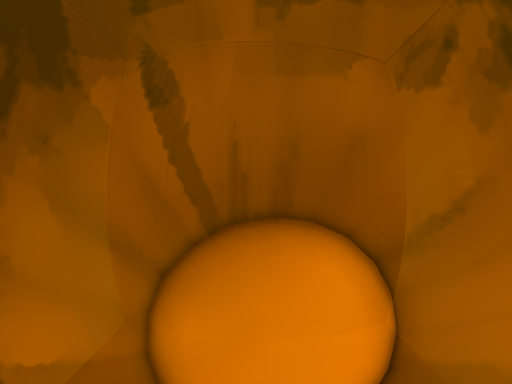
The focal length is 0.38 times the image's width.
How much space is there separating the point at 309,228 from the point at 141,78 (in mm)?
199

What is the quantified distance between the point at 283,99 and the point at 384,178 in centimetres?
9.2

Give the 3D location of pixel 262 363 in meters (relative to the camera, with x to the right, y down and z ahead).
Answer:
(0.006, 0.153, 0.124)

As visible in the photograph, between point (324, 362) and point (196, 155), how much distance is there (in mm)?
206

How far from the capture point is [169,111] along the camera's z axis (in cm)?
8.0

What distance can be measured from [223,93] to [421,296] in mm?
222

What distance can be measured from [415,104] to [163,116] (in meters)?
0.133

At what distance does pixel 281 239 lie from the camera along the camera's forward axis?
0.196m

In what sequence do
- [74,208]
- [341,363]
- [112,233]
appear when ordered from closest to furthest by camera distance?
[74,208]
[112,233]
[341,363]

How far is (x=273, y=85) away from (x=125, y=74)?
0.232ft

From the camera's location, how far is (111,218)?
3.49 inches

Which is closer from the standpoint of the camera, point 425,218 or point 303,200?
point 425,218

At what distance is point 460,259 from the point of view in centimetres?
7.6

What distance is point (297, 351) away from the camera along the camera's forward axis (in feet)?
0.426

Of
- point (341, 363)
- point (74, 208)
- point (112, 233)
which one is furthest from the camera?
point (341, 363)

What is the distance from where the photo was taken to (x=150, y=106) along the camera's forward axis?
73 millimetres

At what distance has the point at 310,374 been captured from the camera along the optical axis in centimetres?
11.5

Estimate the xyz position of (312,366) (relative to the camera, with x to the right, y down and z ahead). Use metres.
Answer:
(0.052, 0.160, 0.120)

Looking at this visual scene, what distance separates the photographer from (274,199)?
182 mm

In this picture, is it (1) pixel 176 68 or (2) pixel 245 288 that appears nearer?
(1) pixel 176 68

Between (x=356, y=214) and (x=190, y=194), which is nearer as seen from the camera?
(x=190, y=194)

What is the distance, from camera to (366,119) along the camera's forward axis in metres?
0.097

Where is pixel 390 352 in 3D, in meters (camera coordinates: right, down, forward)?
(0.141, 0.169, 0.116)
